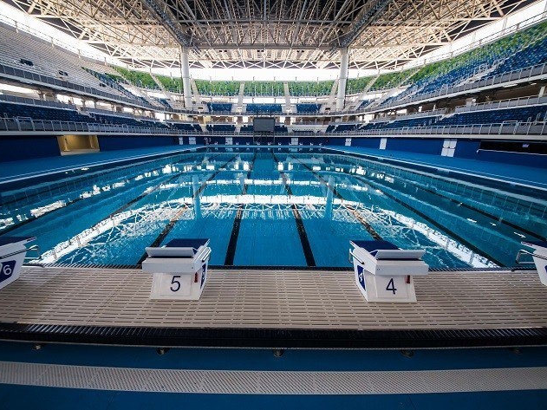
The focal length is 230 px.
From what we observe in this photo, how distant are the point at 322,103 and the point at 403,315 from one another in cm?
4363

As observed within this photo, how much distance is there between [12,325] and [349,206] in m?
6.85

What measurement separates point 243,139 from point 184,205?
27.9 m

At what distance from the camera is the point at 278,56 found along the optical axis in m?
34.9

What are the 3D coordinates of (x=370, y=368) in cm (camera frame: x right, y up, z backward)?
(79, -135, -194)

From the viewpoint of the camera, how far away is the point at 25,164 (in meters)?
11.1

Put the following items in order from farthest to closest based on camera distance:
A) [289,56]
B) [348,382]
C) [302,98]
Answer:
[302,98] > [289,56] > [348,382]

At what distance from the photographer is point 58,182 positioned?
845 cm

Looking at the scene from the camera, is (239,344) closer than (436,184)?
Yes

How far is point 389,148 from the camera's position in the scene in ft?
83.2

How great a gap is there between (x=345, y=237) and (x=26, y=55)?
27.4 m

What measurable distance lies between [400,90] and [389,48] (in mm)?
5790

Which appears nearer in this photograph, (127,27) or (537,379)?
(537,379)

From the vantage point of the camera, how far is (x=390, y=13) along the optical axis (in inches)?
873

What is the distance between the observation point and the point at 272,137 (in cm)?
3231

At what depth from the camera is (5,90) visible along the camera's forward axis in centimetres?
1467

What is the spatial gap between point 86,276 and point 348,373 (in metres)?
2.97

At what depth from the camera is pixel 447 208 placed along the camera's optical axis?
6997 mm

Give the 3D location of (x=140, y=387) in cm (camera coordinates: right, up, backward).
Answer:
(-101, -137, -166)

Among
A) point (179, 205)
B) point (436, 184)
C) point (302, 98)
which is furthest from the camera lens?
point (302, 98)

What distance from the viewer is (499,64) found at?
1897 cm

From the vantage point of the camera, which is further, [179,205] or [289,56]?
[289,56]

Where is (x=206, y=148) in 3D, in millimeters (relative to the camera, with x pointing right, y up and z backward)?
(-7677, 6427, -25681)
